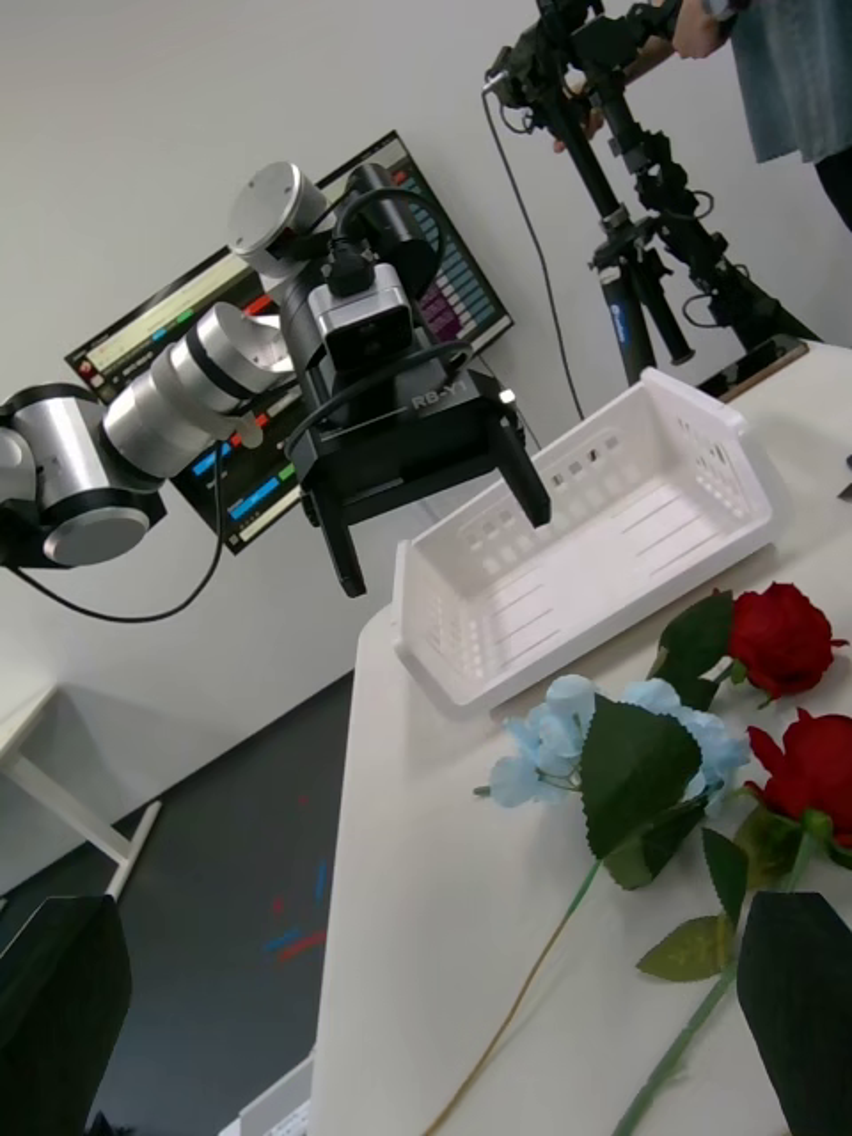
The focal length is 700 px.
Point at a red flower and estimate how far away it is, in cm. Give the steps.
Position in the image: (780, 641)
Edge pixels: (747, 670), (812, 605)
Span in the image = √((812 − 747)² + (670 − 605)²) = 92 px
Physical span ≈ 6.1 cm
Depth = focal length × physical span / span in the image = 700 × 6.1 / 92 = 46.4 cm
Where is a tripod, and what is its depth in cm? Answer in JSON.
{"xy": [629, 274], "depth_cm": 104.9}
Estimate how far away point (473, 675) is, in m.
0.730
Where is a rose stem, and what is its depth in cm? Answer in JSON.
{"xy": [806, 845], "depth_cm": 35.8}
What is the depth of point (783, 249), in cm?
222.7
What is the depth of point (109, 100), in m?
2.004
